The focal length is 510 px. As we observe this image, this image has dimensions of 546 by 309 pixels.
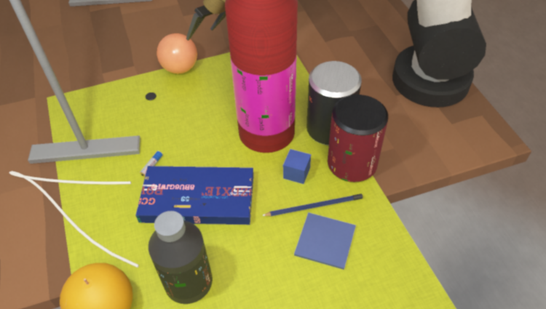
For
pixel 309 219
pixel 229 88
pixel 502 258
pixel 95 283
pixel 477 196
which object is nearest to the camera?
pixel 95 283

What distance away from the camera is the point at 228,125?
2.641 ft

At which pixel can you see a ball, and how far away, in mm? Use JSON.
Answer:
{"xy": [177, 53], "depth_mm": 834}

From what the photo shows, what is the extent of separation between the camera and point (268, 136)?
739mm

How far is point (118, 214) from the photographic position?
0.70 meters

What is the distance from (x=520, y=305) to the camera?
5.091ft

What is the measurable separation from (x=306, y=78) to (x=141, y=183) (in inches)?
12.93

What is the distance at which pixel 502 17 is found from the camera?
8.138 ft

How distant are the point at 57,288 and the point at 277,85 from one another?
14.80 inches

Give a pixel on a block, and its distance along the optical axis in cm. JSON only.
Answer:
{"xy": [296, 166], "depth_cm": 71.1}

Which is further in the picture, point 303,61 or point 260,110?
point 303,61

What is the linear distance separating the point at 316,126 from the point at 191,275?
296mm

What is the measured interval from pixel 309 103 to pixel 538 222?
4.456 feet

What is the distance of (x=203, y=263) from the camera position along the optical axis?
579 mm

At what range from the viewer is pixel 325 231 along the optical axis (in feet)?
2.21

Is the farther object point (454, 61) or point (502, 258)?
point (502, 258)

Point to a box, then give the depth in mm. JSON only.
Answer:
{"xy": [197, 194], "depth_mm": 697}

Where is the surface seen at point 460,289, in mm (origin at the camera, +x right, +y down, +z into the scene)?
(591, 427, 1588)

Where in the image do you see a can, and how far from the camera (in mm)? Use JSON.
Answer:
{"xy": [327, 94], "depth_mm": 692}

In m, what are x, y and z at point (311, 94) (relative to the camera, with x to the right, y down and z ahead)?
(0.055, -0.085, 0.714)

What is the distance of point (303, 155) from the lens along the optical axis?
2.369 ft
